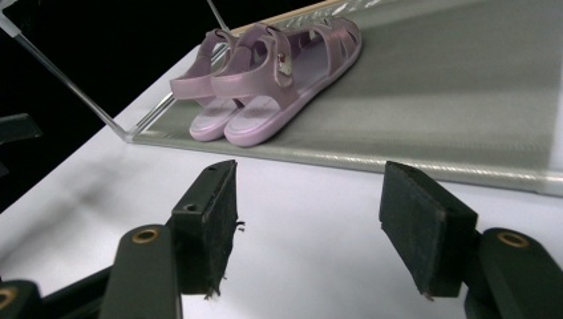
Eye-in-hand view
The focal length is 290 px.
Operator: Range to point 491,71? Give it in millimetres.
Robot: 182 millimetres from the camera.
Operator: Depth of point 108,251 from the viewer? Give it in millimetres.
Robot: Maybe 254 millimetres.
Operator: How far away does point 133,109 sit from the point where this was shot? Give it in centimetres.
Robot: About 53.2 centimetres.
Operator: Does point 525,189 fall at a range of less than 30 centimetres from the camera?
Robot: Yes
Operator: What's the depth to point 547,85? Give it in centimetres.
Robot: 15.7 centimetres or so.
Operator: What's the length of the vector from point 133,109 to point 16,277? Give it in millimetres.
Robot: Straight line: 316 millimetres.
